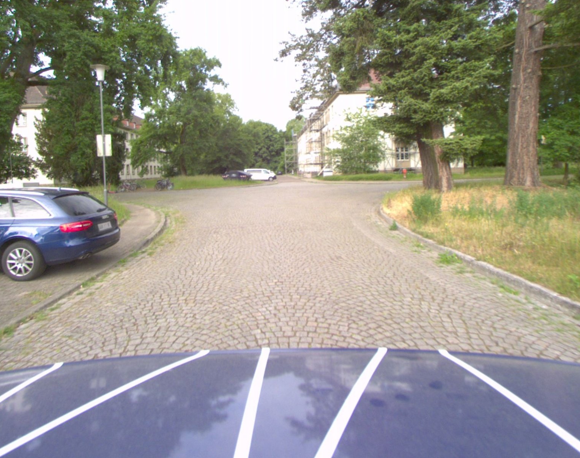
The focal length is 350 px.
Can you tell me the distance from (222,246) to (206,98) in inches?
1954

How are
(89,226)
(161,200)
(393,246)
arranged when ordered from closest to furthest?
(89,226), (393,246), (161,200)

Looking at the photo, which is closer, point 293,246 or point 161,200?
point 293,246

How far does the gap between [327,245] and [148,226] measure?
627 centimetres

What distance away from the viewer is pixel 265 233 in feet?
30.7

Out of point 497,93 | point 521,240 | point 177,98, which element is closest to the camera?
point 521,240

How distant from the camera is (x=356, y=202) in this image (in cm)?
1749

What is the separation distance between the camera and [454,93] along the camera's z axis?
1075 centimetres

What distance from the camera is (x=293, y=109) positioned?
1650cm

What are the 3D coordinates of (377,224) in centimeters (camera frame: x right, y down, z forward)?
(266, -18, 1088)

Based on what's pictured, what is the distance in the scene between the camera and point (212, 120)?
52.1m

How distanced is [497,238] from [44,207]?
8005mm

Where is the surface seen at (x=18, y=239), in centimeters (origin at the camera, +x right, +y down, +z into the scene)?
(-422, 17, 517)

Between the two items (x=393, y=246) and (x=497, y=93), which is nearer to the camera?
(x=393, y=246)

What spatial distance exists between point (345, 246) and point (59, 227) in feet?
18.0

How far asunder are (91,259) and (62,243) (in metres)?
0.58

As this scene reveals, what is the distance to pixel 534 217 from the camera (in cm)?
839

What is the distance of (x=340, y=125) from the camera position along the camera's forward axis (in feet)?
155

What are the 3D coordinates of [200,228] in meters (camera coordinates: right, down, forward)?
(-2.83, -0.03, 10.80)

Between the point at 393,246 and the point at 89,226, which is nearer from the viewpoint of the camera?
the point at 89,226

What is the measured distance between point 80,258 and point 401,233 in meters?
7.06

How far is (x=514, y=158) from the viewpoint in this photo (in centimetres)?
1272

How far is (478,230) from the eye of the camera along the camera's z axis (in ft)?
24.6
